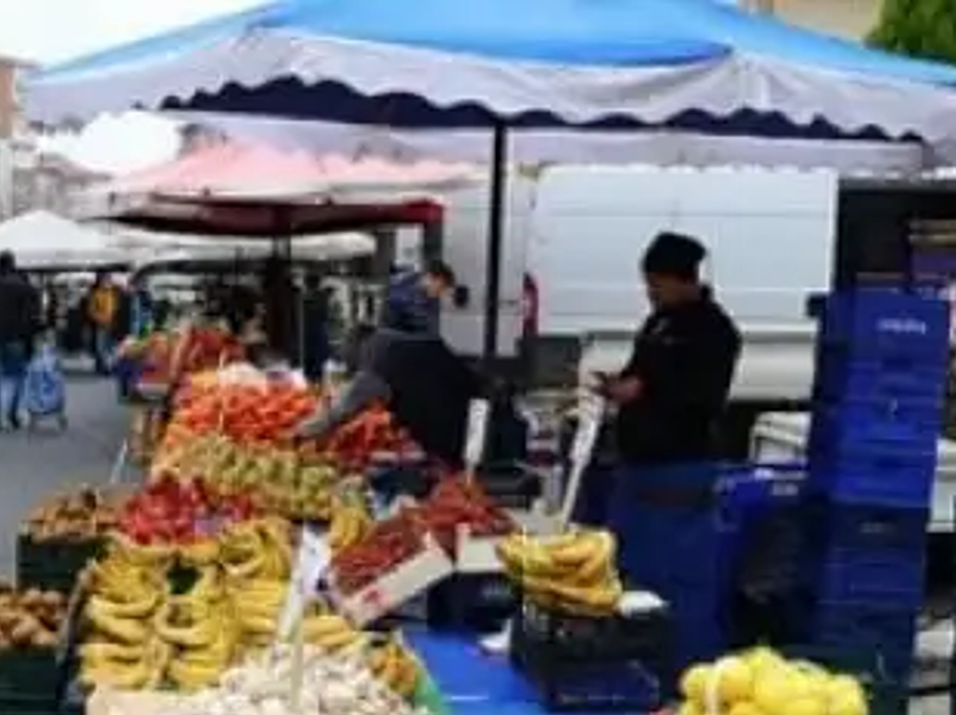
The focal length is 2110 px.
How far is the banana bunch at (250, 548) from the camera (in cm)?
718.0
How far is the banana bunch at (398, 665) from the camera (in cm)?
565.2
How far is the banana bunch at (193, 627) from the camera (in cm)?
628.1
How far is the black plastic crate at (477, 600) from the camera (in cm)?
680.9
